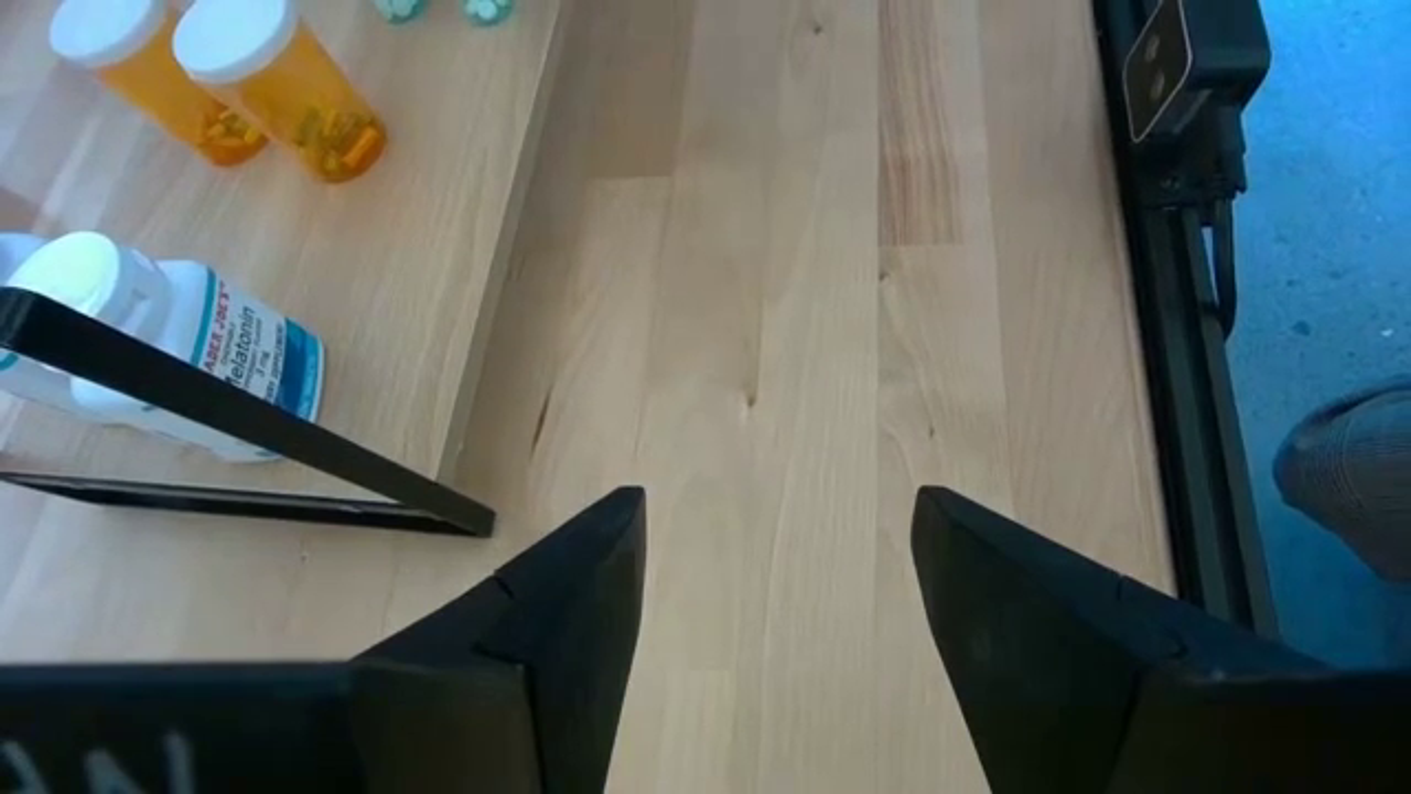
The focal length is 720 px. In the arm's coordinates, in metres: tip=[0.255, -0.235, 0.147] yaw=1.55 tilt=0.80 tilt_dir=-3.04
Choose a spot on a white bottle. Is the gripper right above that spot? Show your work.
White bottle: at (164, 298)
Spot straight below the gripper: (797, 649)
Offset right in the picture ≈ -0.178 m
Offset up in the picture ≈ 0.087 m
Picture right, in the arm's axes = (cos(yaw), sin(yaw)) = (cos(1.55), sin(1.55)) = (0.021, 1.000)
Picture up, in the arm's axes = (-sin(yaw), cos(yaw)) = (-1.000, 0.021)
Move = offset right × picture right + offset up × picture up = -0.178 × (0.021, 1.000) + 0.087 × (-1.000, 0.021) = (-0.091, -0.176) m
Target = tip + move = (0.255, -0.235) + (-0.091, -0.176) = (0.164, -0.411) m
Distance to move = √((-0.091)² + (-0.176)²) = 0.198 m
Lined up (within 0.02 m)? 0.198 ≥ 0.02, so no
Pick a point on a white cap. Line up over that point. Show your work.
White cap: at (232, 36)
Spot straight below the gripper: (797, 649)
Offset right in the picture ≈ -0.190 m
Offset up in the picture ≈ 0.199 m
Picture right, in the arm's axes = (cos(yaw), sin(yaw)) = (cos(1.55), sin(1.55)) = (0.021, 1.000)
Picture up, in the arm's axes = (-sin(yaw), cos(yaw)) = (-1.000, 0.021)
Move = offset right × picture right + offset up × picture up = -0.190 × (0.021, 1.000) + 0.199 × (-1.000, 0.021) = (-0.203, -0.186) m
Target = tip + move = (0.255, -0.235) + (-0.203, -0.186) = (0.052, -0.421) m
Distance to move = √((-0.203)² + (-0.186)²) = 0.275 m
Lined up before the move (within 0.02 m)? 0.275 ≥ 0.02, so no
